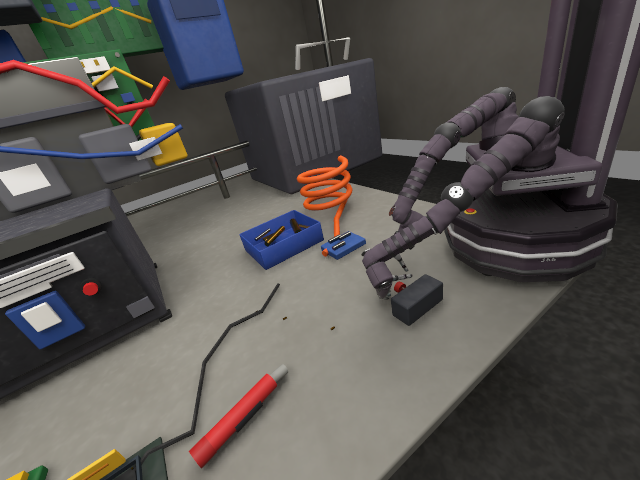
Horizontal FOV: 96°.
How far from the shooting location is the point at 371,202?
2191mm

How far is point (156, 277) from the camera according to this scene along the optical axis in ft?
5.628

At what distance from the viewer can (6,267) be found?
1038 mm

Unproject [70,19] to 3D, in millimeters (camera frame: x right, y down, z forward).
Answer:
(-1970, -1741, 2288)

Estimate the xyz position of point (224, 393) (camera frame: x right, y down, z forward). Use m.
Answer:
(-0.337, 0.542, 1.023)

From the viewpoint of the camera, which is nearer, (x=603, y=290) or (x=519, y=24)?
(x=603, y=290)

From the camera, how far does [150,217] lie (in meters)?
2.986

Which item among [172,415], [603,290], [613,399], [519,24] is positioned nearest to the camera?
[172,415]

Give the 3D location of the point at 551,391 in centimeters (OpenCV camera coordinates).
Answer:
(120.4, 78.8, 150.8)

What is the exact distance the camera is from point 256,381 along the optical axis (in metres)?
1.039

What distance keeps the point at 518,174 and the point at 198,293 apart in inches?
61.88

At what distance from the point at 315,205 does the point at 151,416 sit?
1.441 metres

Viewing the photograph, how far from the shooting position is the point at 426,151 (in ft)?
3.578

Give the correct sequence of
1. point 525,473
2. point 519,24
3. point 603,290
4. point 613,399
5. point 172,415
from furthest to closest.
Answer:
point 519,24 > point 603,290 > point 613,399 > point 525,473 > point 172,415

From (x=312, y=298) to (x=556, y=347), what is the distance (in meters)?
1.509

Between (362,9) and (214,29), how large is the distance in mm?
1880

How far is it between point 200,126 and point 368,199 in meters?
2.863

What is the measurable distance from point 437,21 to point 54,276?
3479 mm

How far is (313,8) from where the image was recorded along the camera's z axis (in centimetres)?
398.8

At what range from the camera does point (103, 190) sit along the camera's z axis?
5.436 ft

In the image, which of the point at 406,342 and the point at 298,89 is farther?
the point at 298,89

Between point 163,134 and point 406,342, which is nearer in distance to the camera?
point 406,342

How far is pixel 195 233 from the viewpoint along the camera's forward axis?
2.364m
